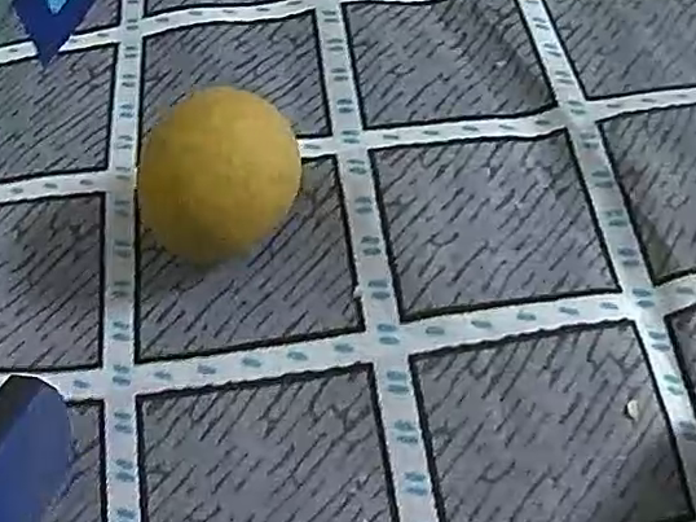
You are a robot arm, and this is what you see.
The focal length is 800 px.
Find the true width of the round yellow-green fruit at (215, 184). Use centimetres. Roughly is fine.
About 3 cm

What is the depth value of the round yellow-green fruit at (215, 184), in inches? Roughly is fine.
About 5 in

